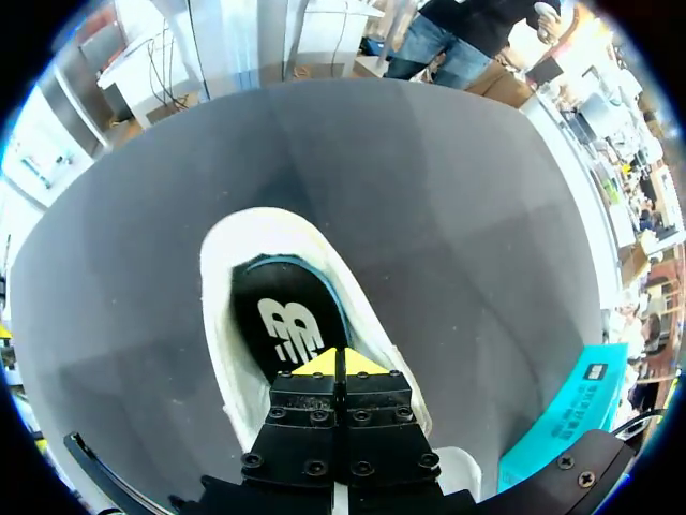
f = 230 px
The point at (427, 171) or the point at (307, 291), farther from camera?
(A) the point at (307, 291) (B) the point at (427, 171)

(B) the point at (427, 171)

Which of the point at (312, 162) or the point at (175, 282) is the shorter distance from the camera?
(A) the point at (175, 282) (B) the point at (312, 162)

(A) the point at (175, 282)

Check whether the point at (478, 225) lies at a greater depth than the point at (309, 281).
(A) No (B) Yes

(B) Yes

